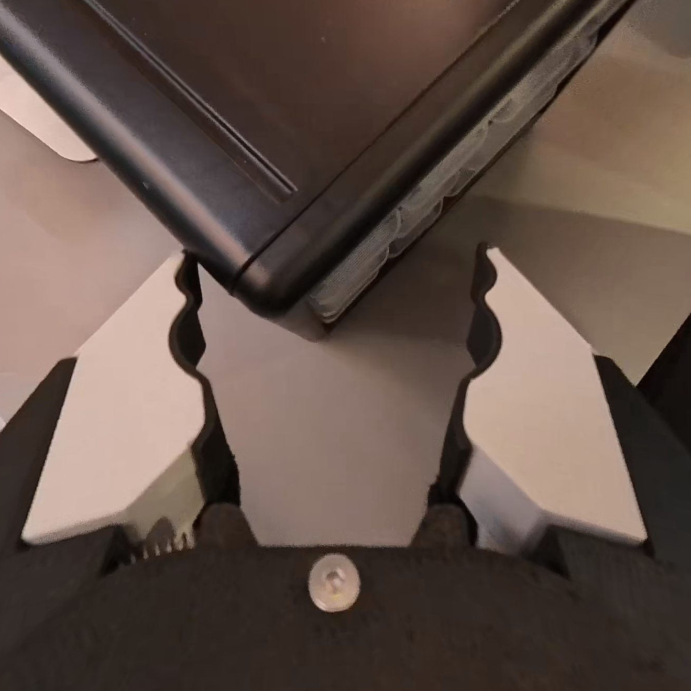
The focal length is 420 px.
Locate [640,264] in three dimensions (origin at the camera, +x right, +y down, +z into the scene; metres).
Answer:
(0.228, -0.066, 0.326)

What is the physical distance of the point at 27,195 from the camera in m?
0.323

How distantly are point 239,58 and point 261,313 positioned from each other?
73 millimetres

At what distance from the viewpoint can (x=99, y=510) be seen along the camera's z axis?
0.208 feet

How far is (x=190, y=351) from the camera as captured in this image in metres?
0.102

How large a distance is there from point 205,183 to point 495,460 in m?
0.096

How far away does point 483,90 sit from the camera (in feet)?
0.369

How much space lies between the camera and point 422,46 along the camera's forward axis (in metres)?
0.111

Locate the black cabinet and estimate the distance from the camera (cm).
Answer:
(270, 4), 11.0 cm

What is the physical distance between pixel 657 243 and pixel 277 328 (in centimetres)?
30.3

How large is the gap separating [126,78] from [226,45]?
0.030 m

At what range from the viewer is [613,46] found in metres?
0.329

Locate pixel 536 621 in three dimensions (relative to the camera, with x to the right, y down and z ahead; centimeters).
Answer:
(2.1, 2.9, 5.1)

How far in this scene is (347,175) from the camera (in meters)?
0.110

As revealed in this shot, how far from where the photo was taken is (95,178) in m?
0.324
